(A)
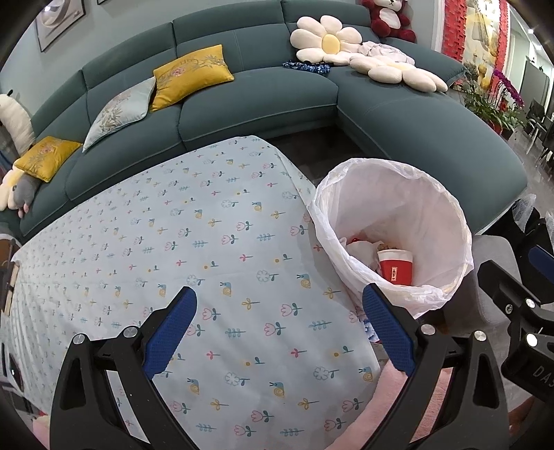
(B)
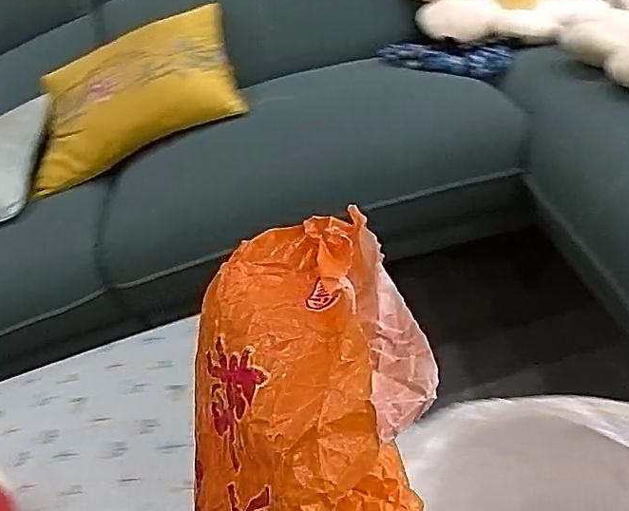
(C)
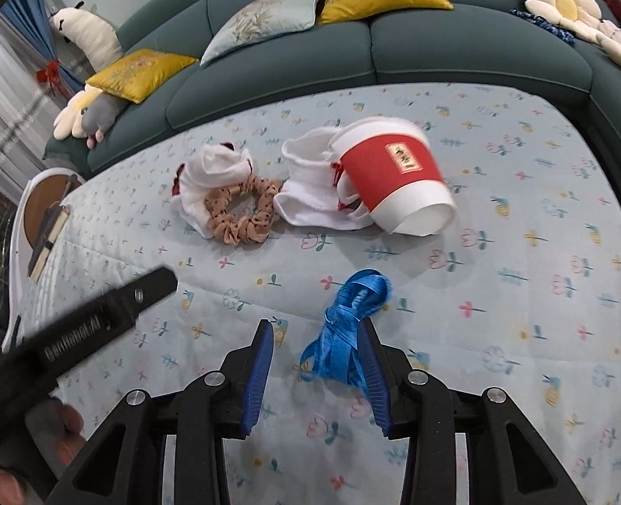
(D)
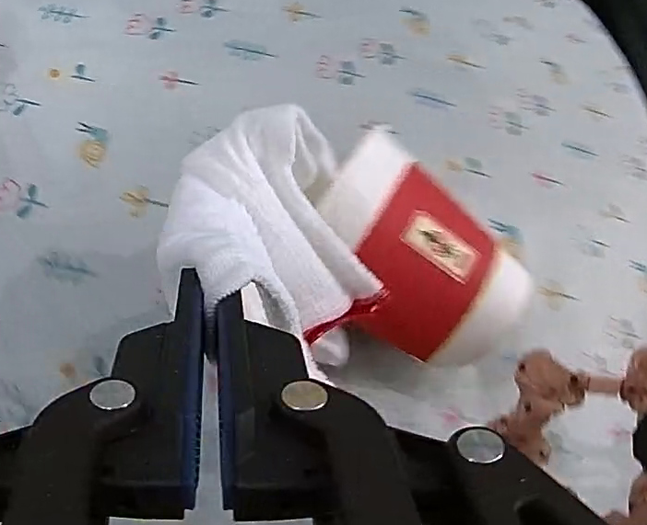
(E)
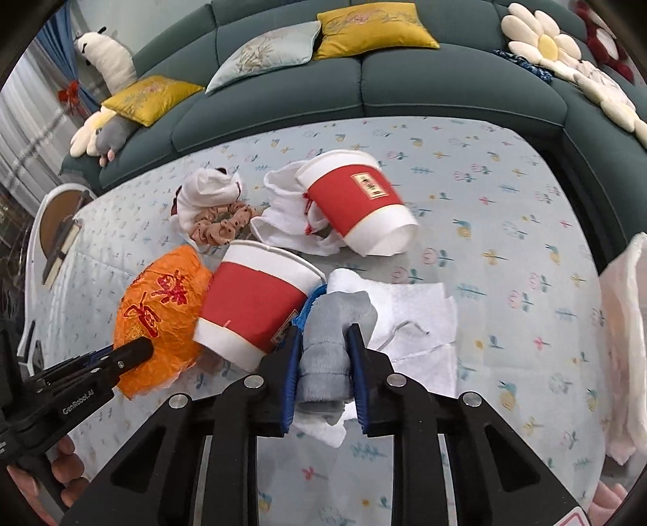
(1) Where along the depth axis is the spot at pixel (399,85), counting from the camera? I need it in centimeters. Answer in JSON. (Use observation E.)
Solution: {"result_cm": 52.1}
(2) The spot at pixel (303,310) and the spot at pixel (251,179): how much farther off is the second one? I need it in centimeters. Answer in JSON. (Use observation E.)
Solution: {"result_cm": 13.0}
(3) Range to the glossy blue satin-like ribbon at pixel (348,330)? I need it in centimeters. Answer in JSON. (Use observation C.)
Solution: {"result_cm": 14.4}
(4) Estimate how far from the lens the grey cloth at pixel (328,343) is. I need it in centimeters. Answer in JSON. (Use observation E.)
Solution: {"result_cm": 10.1}
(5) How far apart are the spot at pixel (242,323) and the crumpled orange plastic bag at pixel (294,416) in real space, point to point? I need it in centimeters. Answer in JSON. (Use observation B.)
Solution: {"result_cm": 3.6}
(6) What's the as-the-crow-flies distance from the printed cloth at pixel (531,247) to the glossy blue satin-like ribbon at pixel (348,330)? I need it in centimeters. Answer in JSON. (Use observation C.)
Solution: {"result_cm": 14.8}
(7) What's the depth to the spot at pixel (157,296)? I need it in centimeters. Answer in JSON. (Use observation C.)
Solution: {"result_cm": 13.5}
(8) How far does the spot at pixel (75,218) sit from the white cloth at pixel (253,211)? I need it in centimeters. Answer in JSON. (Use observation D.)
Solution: {"result_cm": 10.6}
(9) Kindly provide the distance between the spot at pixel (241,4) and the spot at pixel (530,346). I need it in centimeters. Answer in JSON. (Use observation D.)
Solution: {"result_cm": 22.4}
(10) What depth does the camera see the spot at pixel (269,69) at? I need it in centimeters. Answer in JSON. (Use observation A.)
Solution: {"result_cm": 91.6}
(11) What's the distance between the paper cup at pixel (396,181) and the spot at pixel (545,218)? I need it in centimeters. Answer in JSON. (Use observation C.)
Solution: {"result_cm": 13.5}
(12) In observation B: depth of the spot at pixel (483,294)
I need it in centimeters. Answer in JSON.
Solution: {"result_cm": 114.1}
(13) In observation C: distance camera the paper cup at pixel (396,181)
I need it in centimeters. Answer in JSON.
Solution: {"result_cm": 15.4}
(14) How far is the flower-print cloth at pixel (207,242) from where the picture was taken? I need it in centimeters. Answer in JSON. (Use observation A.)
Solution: {"result_cm": 29.9}
